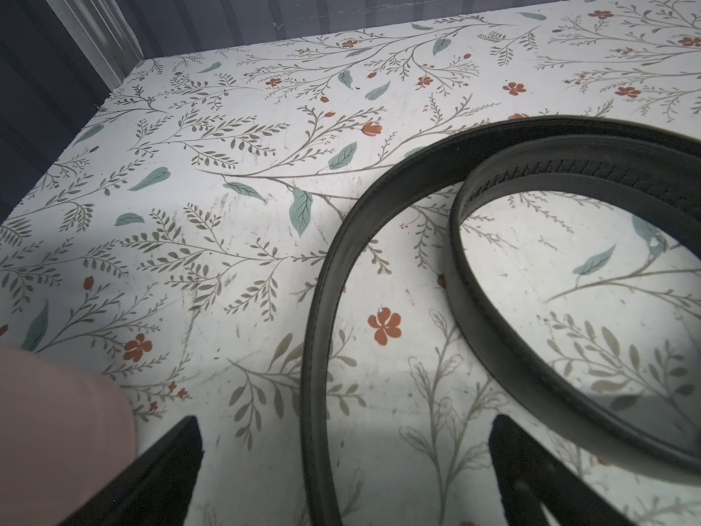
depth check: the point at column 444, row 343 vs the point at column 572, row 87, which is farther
The point at column 572, row 87.
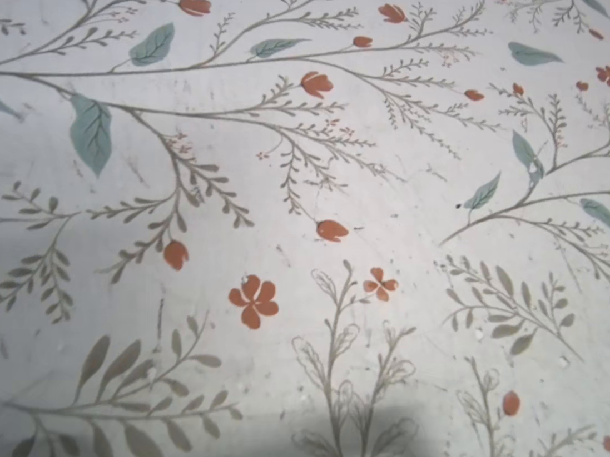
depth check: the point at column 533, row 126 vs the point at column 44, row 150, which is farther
The point at column 533, row 126.
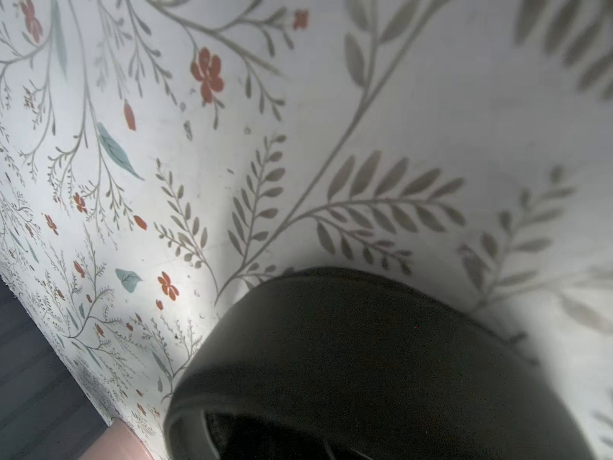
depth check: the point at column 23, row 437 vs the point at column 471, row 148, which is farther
The point at column 23, row 437.
